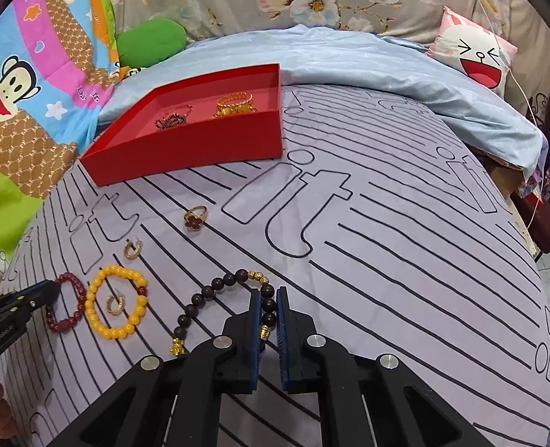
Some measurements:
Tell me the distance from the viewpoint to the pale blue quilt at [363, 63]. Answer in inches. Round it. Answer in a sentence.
The image puts the pale blue quilt at [363, 63] at a depth of 15 inches.
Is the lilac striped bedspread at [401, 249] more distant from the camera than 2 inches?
Yes
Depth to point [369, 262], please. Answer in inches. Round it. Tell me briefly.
The distance from the camera to point [369, 262] is 6 inches.
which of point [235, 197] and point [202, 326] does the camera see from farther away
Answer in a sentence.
Of the two, point [235, 197] and point [202, 326], the farther is point [235, 197].
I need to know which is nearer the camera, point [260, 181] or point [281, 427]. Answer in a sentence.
Looking at point [260, 181] and point [281, 427], the camera sits closer to point [281, 427].
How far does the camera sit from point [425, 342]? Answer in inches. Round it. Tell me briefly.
The distance between the lens and point [425, 342] is 4 inches.
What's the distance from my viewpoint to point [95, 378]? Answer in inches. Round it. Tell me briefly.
Point [95, 378] appears at a camera distance of 4 inches.
